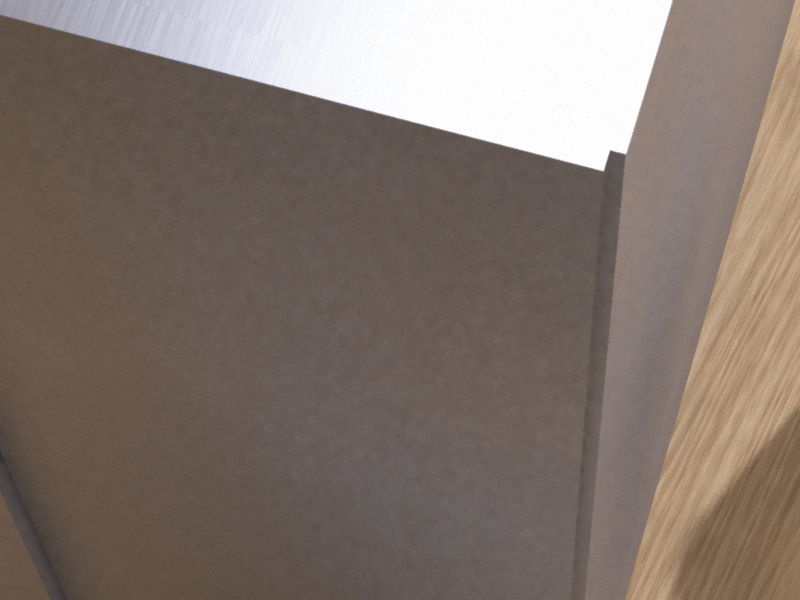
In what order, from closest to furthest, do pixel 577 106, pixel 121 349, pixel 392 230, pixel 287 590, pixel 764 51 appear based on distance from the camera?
1. pixel 577 106
2. pixel 392 230
3. pixel 121 349
4. pixel 287 590
5. pixel 764 51

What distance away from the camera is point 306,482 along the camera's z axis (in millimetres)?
879

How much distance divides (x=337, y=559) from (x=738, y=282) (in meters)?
0.38

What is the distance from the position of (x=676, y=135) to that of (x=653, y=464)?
0.39 metres

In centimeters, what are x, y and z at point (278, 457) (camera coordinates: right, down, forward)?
(-3.6, 4.6, 86.6)

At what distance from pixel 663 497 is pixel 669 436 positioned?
1.07 inches

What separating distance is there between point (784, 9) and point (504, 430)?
486 millimetres

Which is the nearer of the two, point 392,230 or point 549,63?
point 549,63

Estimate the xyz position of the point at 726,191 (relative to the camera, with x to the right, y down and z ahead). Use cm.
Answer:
(12.6, -4.2, 114.4)

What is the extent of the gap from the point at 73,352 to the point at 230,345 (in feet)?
0.21

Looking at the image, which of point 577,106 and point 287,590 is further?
point 287,590

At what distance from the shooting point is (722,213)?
1.16 metres

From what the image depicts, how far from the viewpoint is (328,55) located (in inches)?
25.14

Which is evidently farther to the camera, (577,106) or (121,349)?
(121,349)

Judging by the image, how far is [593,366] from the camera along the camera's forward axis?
0.74 metres

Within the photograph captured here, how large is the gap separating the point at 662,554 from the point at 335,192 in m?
0.57

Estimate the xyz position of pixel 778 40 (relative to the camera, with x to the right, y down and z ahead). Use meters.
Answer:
(0.160, -0.110, 1.252)

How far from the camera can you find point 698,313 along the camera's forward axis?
3.886ft

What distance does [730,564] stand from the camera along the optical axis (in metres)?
1.22

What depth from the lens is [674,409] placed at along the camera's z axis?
1200 mm

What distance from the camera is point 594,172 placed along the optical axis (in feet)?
2.06

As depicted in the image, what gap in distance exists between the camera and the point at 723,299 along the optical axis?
126.3cm

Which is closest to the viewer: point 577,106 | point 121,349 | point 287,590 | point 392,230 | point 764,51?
point 577,106
